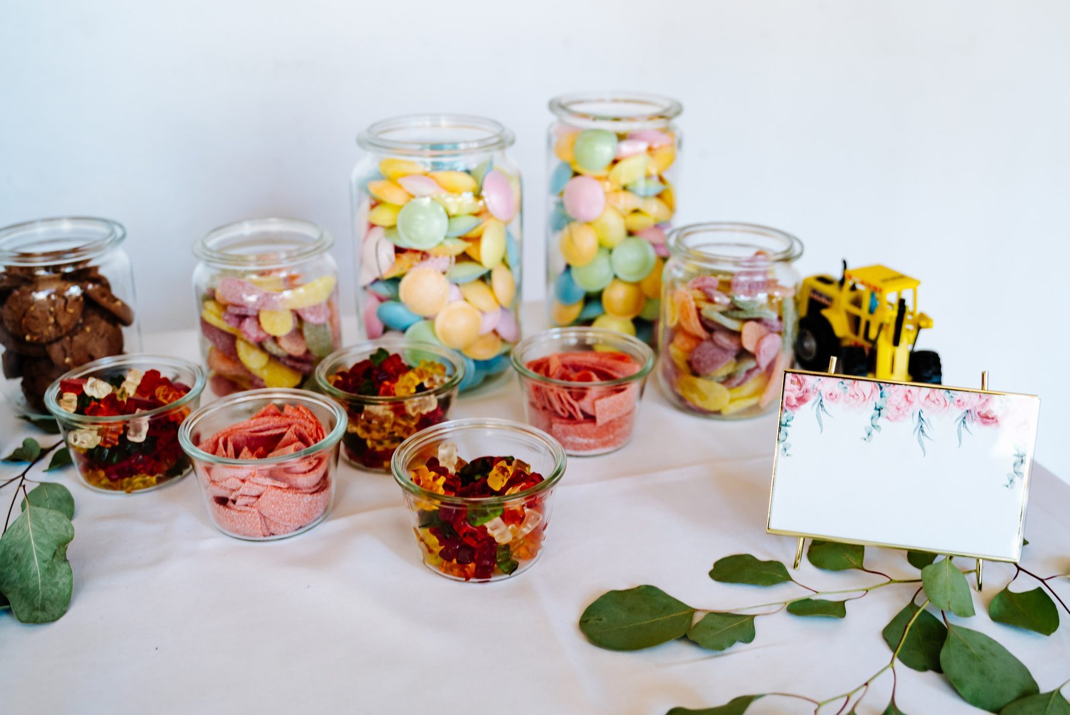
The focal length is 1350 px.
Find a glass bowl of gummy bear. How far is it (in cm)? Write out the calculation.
Location: (478, 494)
Opposite edges: (464, 580), (493, 419)
Size in the image = √((493 − 464)² + (580 − 419)²) = 164 px
Actual size ≈ 9.9 cm
Distance from the camera = focal length × actual size ÷ size in the image = 1350 × 9.9 ÷ 164 = 81.5 cm
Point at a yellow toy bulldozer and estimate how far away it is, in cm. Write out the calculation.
Location: (864, 325)
Opposite edges: (798, 301), (939, 355)
Size in the image = √((939 − 798)² + (355 − 301)²) = 151 px
Actual size ≈ 11.4 cm
Distance from the camera = focal length × actual size ÷ size in the image = 1350 × 11.4 ÷ 151 = 101.9 cm
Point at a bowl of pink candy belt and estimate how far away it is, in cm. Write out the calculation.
Location: (266, 459)
Opposite edges: (198, 480), (341, 436)
Size in the image = √((341 − 198)² + (480 − 436)²) = 150 px
Actual size ≈ 9.5 cm
Distance from the camera = focal length × actual size ÷ size in the image = 1350 × 9.5 ÷ 150 = 85.5 cm
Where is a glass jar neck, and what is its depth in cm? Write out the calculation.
Location: (435, 136)
Opposite edges: (356, 137), (511, 135)
Size in the image = √((511 − 356)² + (137 − 135)²) = 155 px
Actual size ≈ 12.2 cm
Distance from the camera = focal length × actual size ÷ size in the image = 1350 × 12.2 ÷ 155 = 106.3 cm
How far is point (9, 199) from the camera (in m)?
1.264
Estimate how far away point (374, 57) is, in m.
1.293
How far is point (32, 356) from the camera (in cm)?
96.4
